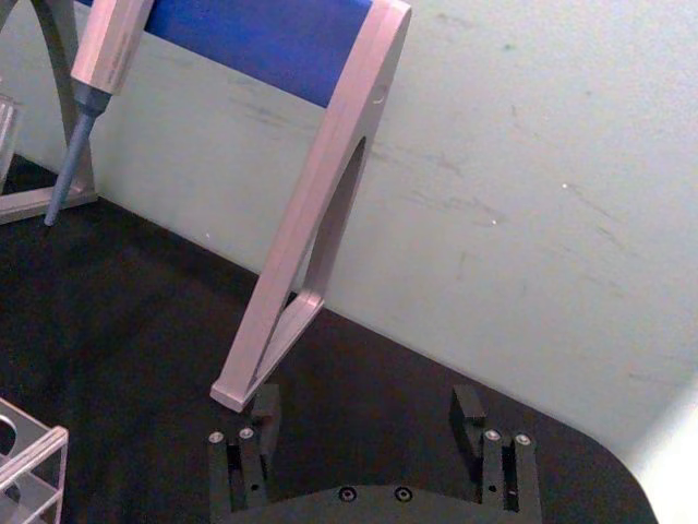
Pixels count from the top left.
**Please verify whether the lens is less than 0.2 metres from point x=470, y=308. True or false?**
false

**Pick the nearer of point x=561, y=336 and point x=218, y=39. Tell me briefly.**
point x=218, y=39

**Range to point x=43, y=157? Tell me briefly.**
Somewhere near 0.501 metres.

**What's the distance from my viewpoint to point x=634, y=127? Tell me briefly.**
Close to 0.329 metres.

